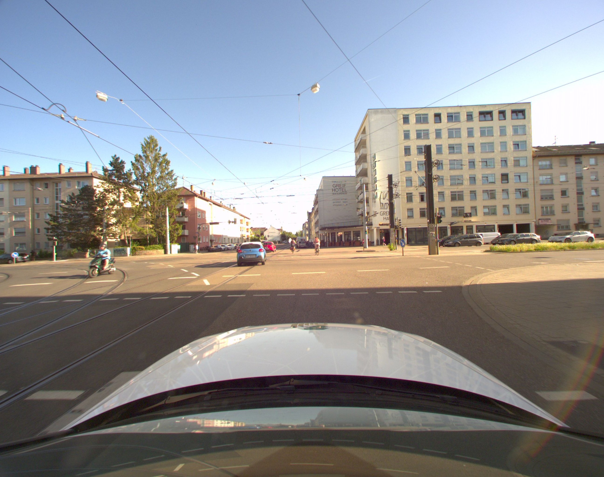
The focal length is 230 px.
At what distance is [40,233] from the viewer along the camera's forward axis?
42217mm

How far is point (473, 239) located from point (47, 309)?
3498cm

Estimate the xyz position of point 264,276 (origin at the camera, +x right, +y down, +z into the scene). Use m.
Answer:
(-1.75, 1.60, 9.42)

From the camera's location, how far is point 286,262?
50.2 feet

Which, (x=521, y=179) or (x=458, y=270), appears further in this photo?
(x=521, y=179)

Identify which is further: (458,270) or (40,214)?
(40,214)

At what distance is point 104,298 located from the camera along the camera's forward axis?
622cm

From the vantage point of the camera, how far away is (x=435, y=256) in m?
15.2

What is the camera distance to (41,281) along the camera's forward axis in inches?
403

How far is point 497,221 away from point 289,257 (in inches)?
1626

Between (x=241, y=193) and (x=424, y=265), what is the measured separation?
53.0 ft

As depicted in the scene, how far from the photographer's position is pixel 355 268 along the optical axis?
432 inches

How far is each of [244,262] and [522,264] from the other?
14.3m

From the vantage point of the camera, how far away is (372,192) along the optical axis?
4087 centimetres

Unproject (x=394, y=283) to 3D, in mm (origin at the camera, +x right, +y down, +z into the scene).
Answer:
(2857, 1482, 7324)

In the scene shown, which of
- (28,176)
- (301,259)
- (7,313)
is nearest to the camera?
(7,313)

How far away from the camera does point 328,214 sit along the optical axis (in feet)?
171

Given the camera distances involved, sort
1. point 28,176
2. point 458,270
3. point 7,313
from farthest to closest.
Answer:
point 28,176 > point 458,270 > point 7,313

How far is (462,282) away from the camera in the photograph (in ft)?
23.7

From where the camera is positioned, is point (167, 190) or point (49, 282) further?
point (167, 190)

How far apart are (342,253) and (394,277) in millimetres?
13898

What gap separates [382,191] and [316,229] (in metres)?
26.5

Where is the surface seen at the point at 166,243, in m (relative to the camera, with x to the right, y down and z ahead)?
(-24.15, 1.09, 38.92)
